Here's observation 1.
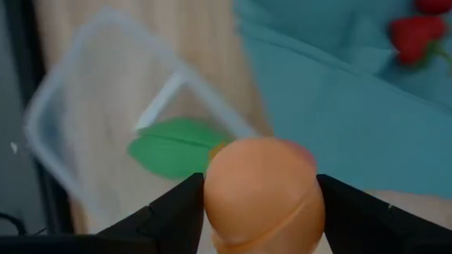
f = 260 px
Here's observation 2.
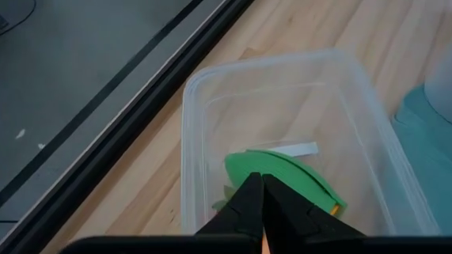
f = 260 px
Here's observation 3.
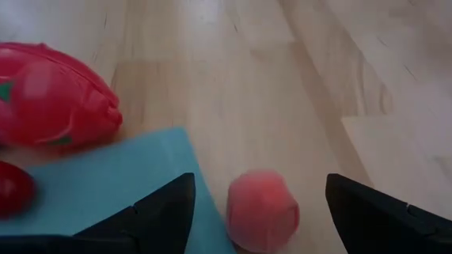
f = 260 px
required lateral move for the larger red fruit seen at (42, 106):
left
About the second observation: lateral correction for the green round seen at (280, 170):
right
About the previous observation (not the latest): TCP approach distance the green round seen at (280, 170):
59 millimeters
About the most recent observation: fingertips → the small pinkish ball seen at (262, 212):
14 millimeters
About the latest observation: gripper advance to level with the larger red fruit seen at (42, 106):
5 millimeters
